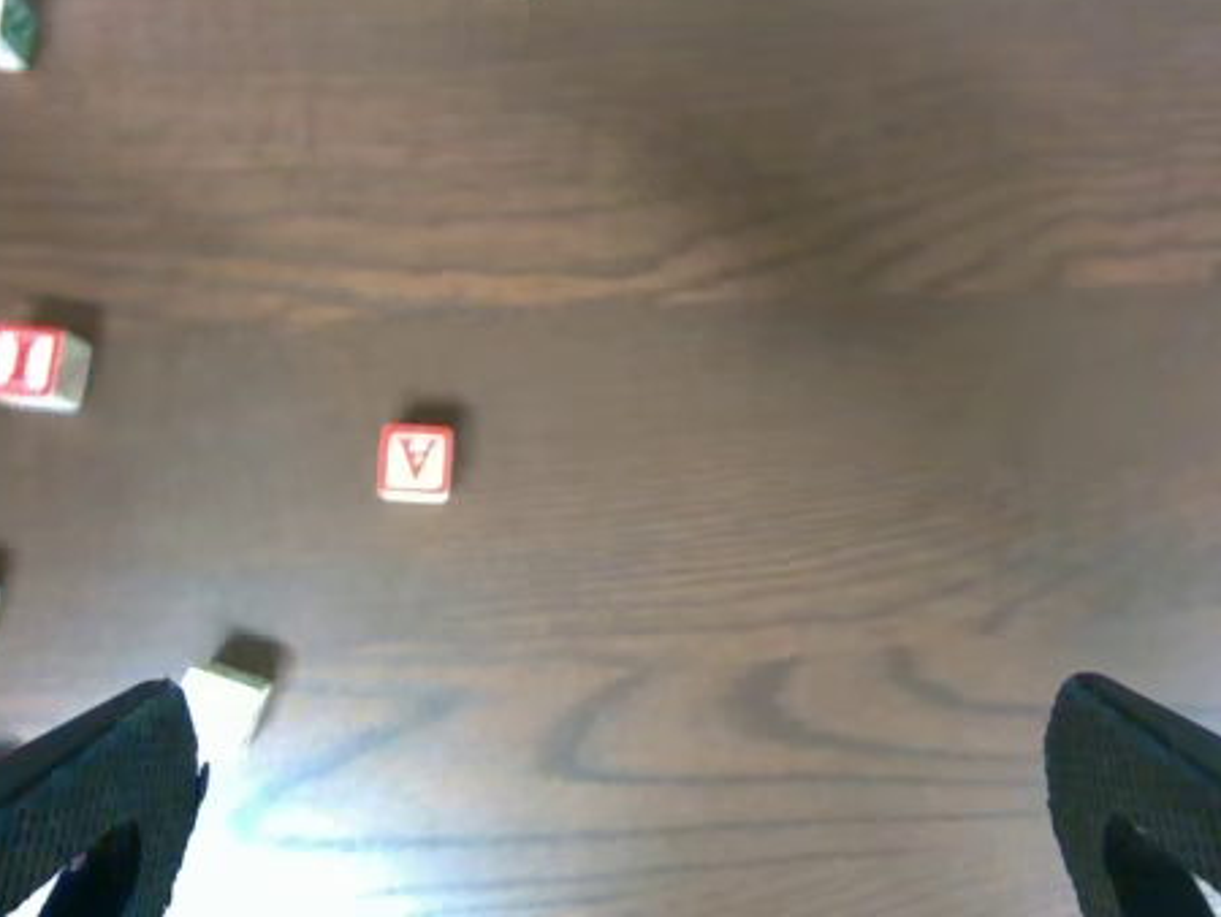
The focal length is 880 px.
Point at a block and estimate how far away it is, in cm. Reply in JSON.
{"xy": [33, 364], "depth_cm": 36.8}
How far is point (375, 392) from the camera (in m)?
0.418
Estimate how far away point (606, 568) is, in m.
0.421
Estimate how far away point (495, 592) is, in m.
0.411
